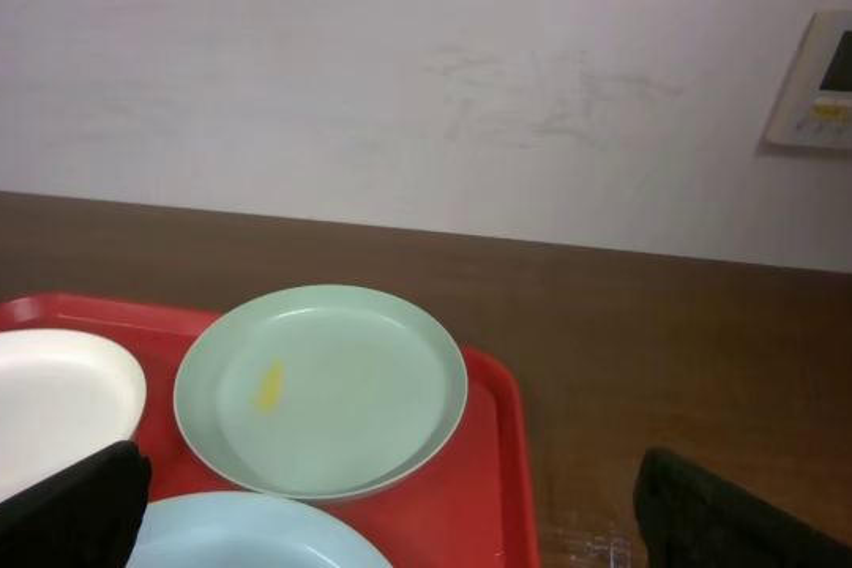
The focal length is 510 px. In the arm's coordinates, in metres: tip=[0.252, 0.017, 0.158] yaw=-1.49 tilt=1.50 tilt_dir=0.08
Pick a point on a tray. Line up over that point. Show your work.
Tray: at (450, 519)
Where the gripper would land: below the picture
Offset right in the picture ≈ 0.042 m
Offset up in the picture ≈ 0.113 m
Picture right, in the arm's axes = (cos(yaw), sin(yaw)) = (cos(-1.49), sin(-1.49)) = (0.081, -0.997)
Picture up, in the arm's axes = (-sin(yaw), cos(yaw)) = (0.997, 0.081)
Move = offset right × picture right + offset up × picture up = 0.042 × (0.081, -0.997) + 0.113 × (0.997, 0.081) = (0.116, -0.033) m
New position = tip + move = (0.252, 0.017) + (0.116, -0.033) = (0.368, -0.016) m
Length of the move = √(0.116² + (-0.033)²) = 0.121 m
Lined up before moving (within 0.02 m)? 0.121 ≥ 0.02, so no
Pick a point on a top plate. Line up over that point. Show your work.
Top plate: at (321, 384)
Where the gripper would land: below the picture
Offset right in the picture ≈ -0.039 m
Offset up in the picture ≈ 0.209 m
Picture right, in the arm's axes = (cos(yaw), sin(yaw)) = (cos(-1.49), sin(-1.49)) = (0.081, -0.997)
Picture up, in the arm's axes = (-sin(yaw), cos(yaw)) = (0.997, 0.081)
Move = offset right × picture right + offset up × picture up = -0.039 × (0.081, -0.997) + 0.209 × (0.997, 0.081) = (0.205, 0.056) m
New position = tip + move = (0.252, 0.017) + (0.205, 0.056) = (0.457, 0.073) m
Length of the move = √(0.205² + 0.056²) = 0.213 m
Lined up before moving (within 0.02 m)? 0.213 ≥ 0.02, so no
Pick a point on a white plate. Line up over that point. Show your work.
White plate: at (11, 401)
Where the gripper would land: below the picture
Offset right in the picture ≈ -0.236 m
Offset up in the picture ≈ 0.182 m
Picture right, in the arm's axes = (cos(yaw), sin(yaw)) = (cos(-1.49), sin(-1.49)) = (0.081, -0.997)
Picture up, in the arm's axes = (-sin(yaw), cos(yaw)) = (0.997, 0.081)
Move = offset right × picture right + offset up × picture up = -0.236 × (0.081, -0.997) + 0.182 × (0.997, 0.081) = (0.162, 0.250) m
New position = tip + move = (0.252, 0.017) + (0.162, 0.250) = (0.414, 0.267) m
Length of the move = √(0.162² + 0.250²) = 0.298 m
Lined up before moving (within 0.02 m)? 0.298 ≥ 0.02, so no
